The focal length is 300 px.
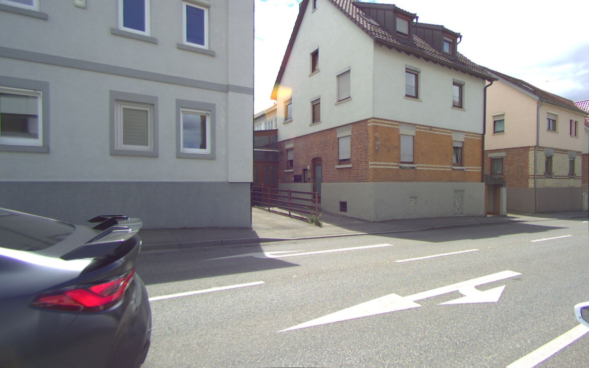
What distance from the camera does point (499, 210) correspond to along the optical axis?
1867 cm

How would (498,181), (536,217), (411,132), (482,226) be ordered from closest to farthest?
1. (482,226)
2. (411,132)
3. (536,217)
4. (498,181)

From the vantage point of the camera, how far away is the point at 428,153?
1501cm

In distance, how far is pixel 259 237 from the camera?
26.7 feet

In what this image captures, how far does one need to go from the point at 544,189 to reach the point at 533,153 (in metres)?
2.93

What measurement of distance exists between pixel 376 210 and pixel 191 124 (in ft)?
28.9

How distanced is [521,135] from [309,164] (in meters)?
15.8

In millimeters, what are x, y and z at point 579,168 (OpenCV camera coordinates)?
(26967, -1647, 28814)

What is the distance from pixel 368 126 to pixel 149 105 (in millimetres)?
8623

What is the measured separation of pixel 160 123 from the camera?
864 centimetres

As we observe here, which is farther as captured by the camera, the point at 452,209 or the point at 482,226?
the point at 452,209

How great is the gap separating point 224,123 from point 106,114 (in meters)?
3.16

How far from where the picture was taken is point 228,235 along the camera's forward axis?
8162 millimetres

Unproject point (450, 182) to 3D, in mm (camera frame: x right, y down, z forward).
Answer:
(8058, -187, 15788)

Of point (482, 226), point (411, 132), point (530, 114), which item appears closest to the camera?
point (482, 226)

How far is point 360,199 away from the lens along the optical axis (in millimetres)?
13470

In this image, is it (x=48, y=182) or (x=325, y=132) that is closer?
(x=48, y=182)

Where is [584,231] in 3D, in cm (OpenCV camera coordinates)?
(1069, 161, 1121)

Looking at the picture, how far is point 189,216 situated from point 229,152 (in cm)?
225

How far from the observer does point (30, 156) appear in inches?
282

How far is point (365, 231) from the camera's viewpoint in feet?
33.8

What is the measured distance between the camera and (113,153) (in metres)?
7.99

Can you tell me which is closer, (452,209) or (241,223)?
(241,223)
